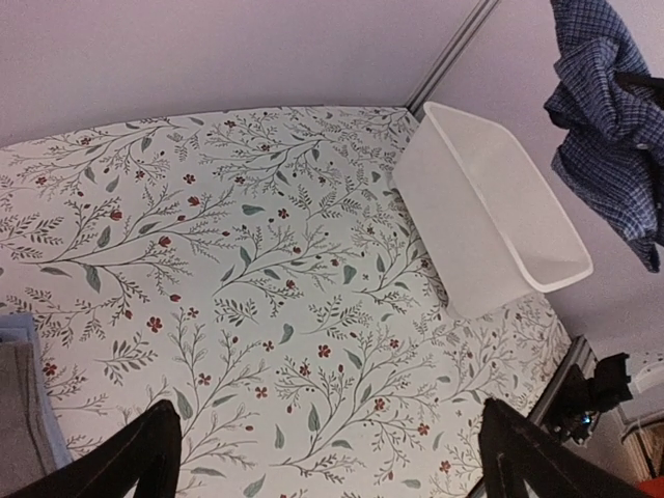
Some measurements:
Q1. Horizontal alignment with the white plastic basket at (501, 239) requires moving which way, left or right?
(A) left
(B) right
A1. B

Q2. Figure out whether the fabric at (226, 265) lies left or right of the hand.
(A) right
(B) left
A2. B

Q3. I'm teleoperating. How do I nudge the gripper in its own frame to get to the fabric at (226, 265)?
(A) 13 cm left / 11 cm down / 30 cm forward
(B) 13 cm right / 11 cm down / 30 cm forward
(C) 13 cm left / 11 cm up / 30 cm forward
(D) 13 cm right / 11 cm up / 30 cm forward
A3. A

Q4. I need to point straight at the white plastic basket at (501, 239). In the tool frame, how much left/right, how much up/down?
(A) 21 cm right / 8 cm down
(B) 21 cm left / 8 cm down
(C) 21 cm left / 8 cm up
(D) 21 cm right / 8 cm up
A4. A

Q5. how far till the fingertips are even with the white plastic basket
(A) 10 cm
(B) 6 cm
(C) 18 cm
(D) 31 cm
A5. D

